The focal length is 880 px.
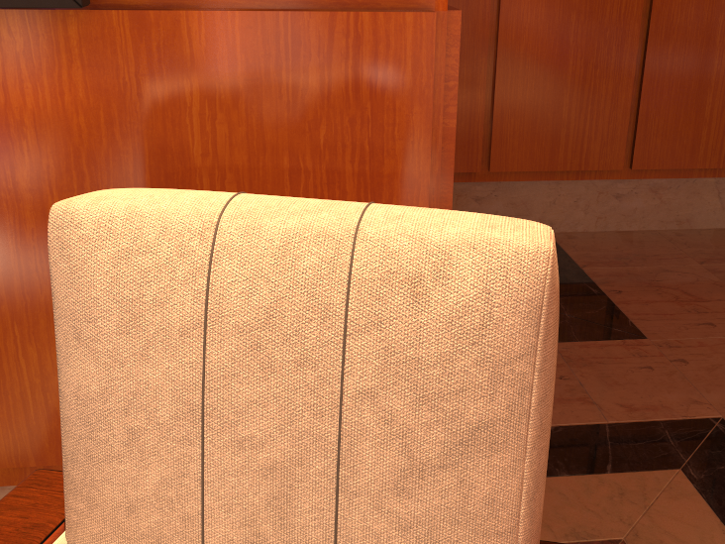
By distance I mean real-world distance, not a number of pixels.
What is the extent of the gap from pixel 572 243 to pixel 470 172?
0.53 metres

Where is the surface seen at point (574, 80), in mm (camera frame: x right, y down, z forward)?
(875, -787, 3602)

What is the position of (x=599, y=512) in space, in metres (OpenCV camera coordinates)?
(0.54, 0.55, 2.00)

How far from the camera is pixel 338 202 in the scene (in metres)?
0.93

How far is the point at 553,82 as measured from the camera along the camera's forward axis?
11.8 ft

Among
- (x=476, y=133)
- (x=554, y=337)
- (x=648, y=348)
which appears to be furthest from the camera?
(x=476, y=133)

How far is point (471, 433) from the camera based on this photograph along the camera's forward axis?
86cm

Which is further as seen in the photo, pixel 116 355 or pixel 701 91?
pixel 701 91

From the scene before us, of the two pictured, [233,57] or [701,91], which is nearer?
[233,57]

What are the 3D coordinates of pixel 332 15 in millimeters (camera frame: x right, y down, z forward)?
(-44, -378, 1295)

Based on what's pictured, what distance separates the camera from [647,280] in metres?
3.35

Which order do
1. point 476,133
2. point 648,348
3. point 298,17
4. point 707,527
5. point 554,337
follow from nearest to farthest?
point 554,337 → point 298,17 → point 707,527 → point 648,348 → point 476,133

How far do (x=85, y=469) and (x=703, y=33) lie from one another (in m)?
3.34

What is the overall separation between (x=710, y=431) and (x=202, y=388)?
1830 millimetres

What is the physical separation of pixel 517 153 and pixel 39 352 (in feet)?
8.59

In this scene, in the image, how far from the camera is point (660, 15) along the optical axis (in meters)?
3.54

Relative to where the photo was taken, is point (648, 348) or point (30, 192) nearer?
point (30, 192)

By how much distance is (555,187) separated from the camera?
12.5 ft

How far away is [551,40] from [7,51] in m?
2.67

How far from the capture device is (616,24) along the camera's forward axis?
354 cm

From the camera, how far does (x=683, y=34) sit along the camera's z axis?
3.58 meters

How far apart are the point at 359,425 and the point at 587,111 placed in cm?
305

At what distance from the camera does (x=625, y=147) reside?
3.73m
